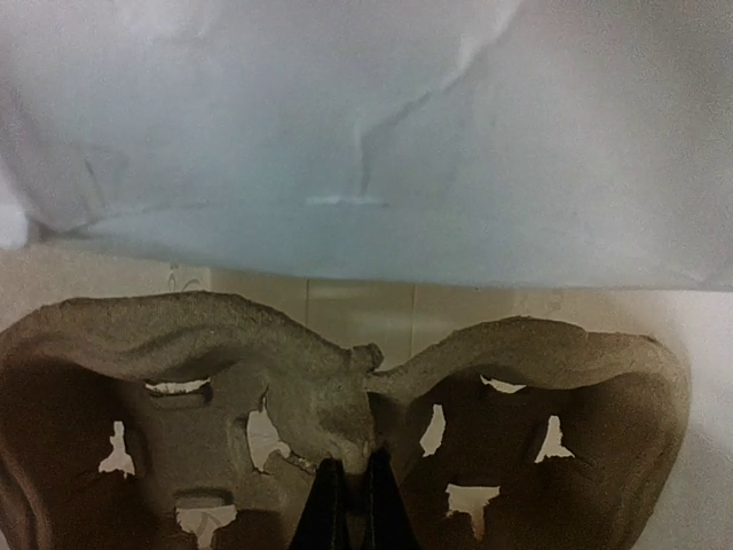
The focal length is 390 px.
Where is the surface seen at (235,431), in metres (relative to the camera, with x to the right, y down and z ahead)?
(-0.041, 0.052, 0.121)

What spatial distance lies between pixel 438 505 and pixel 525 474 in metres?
0.038

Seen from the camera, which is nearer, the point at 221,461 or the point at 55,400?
the point at 55,400

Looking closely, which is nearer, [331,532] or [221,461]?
[331,532]

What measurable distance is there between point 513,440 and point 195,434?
11.6 cm

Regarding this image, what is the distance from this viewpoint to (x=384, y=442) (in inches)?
3.56

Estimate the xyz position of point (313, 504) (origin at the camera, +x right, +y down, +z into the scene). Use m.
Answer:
(-0.009, 0.047, 0.071)

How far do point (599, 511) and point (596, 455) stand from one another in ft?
0.076

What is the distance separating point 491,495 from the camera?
0.137 meters

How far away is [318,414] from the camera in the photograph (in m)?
0.088

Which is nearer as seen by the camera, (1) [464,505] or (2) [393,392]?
(2) [393,392]

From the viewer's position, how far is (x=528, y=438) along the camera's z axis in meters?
0.134

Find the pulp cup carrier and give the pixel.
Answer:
[229, 344]

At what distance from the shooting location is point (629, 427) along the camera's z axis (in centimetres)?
11.5

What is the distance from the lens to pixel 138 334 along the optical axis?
0.082 meters

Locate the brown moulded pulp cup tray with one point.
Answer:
(309,378)

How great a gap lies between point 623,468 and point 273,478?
0.131m

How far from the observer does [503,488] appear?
137 mm

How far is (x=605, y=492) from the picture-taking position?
4.53 inches
